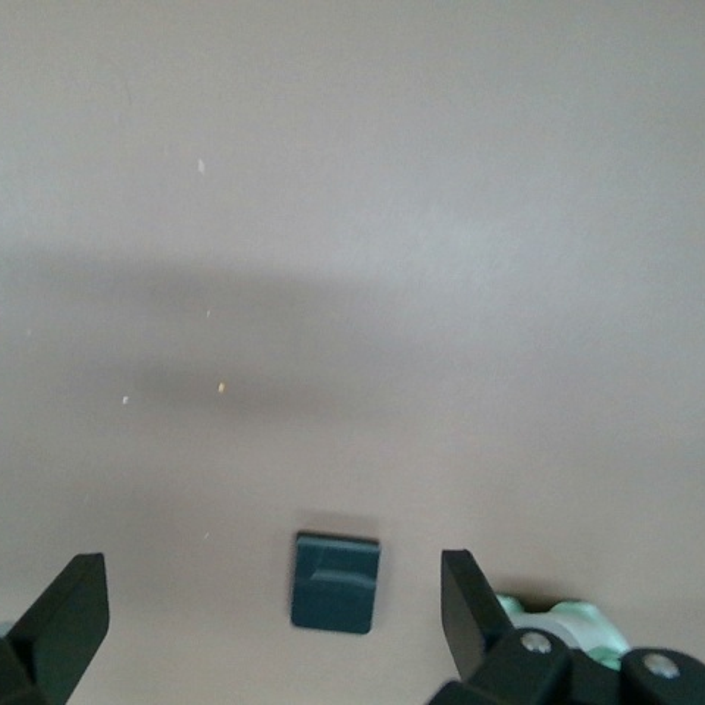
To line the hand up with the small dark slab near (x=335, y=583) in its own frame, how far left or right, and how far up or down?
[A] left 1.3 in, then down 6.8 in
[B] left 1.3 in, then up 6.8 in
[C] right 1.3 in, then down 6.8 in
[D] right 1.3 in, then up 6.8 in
[C] right 1.3 in, then down 6.8 in
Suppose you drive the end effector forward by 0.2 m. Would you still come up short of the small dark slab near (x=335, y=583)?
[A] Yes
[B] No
[A] Yes
